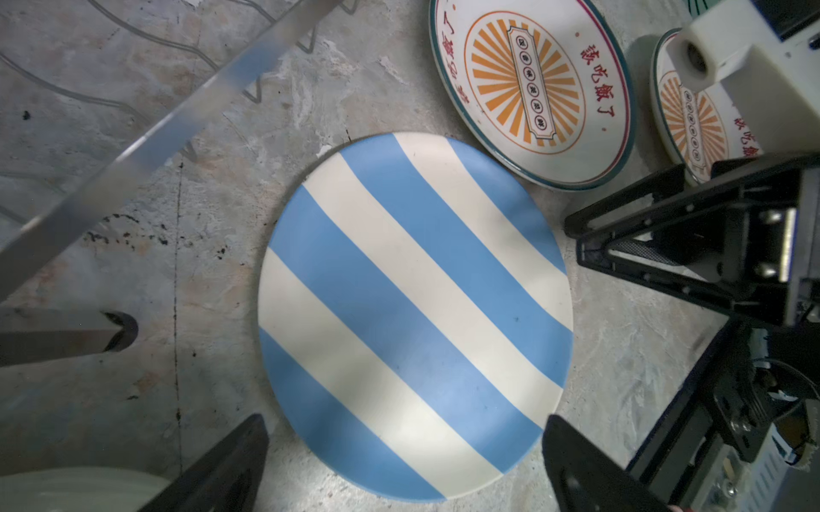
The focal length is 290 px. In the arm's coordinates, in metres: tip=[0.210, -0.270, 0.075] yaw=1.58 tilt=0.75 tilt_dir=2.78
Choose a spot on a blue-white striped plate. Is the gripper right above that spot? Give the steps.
Blue-white striped plate: pixel (412, 310)
Where the gripper would land: (361, 390)
Gap right in the image ≈ 0.030 m
Gap up in the image ≈ 0.041 m
Image right, in the arm's axes = (cos(yaw), sin(yaw)) = (cos(1.58), sin(1.58)) = (-0.009, 1.000)
Image up, in the arm's axes = (-sin(yaw), cos(yaw)) = (-1.000, -0.009)
Move = gap right × image right + gap up × image up = 0.030 × (-0.009, 1.000) + 0.041 × (-1.000, -0.009) = (-0.041, 0.030) m
New position = tip + move = (0.210, -0.270) + (-0.041, 0.030) = (0.169, -0.240) m
Distance to move = √((-0.041)² + 0.030²) = 0.051 m
Lined up (within 0.02 m)? 0.051 ≥ 0.02, so no
